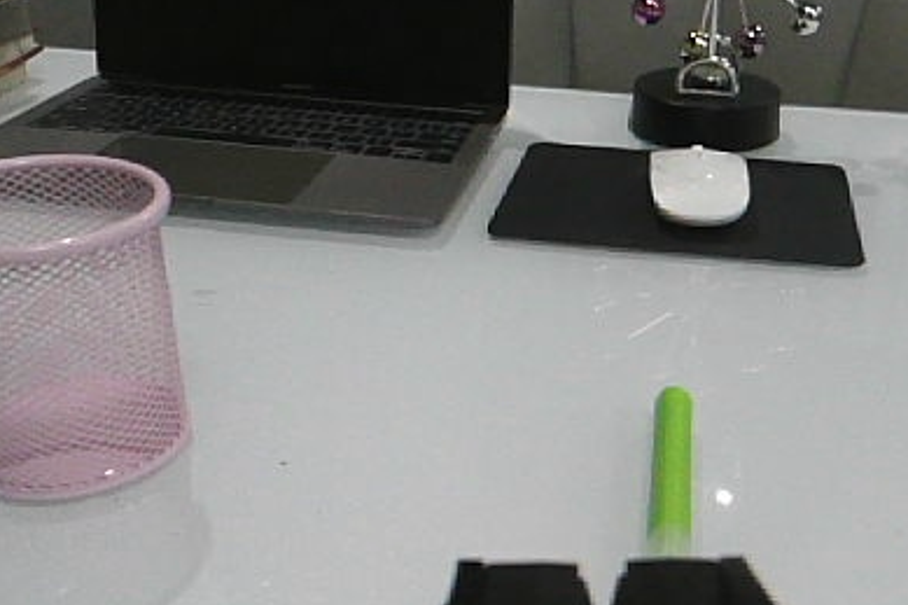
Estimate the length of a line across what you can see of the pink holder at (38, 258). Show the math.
Real size ≈ 12.7 cm
Edge pixels: (22, 160), (51, 497)
Size in the image = √((51 - 22)² + (497 - 160)²) = 338 px
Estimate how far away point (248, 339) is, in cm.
52.2
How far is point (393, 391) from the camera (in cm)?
48.6
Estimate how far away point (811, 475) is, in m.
0.445
